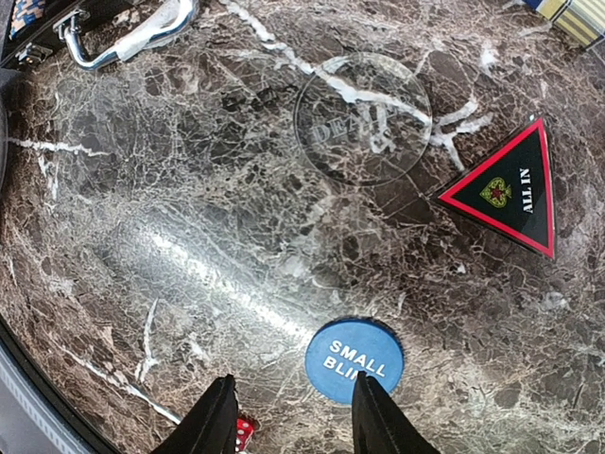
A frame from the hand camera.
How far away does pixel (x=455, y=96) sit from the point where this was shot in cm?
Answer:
Roughly 12.4 cm.
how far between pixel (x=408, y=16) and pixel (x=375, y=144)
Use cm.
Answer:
Roughly 6.7 cm.
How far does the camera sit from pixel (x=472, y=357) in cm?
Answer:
Roughly 13.3 cm.
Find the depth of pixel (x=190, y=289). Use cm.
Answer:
Roughly 17.1 cm.
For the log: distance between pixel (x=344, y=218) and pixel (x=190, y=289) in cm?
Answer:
Roughly 9.3 cm.
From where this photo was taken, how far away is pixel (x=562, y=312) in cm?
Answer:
Roughly 11.8 cm.
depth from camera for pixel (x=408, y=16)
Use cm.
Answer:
Roughly 12.5 cm.
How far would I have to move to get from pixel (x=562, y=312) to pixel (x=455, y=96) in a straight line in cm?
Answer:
Roughly 11.8 cm.
